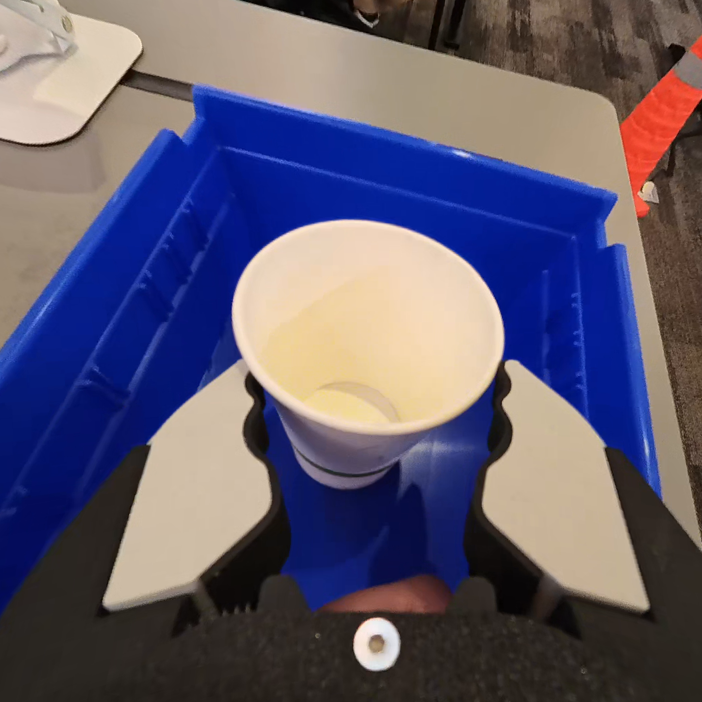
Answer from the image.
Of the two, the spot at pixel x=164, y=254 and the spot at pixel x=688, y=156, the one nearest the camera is the spot at pixel x=164, y=254.
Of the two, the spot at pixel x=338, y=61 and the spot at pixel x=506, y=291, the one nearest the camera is the spot at pixel x=506, y=291.
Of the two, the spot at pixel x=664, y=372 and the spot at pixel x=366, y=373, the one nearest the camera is the spot at pixel x=366, y=373.
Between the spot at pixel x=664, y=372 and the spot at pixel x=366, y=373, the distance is 22.8cm.
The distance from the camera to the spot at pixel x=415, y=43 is 188.6cm.
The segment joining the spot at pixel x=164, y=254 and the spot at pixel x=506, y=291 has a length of 19.9cm.
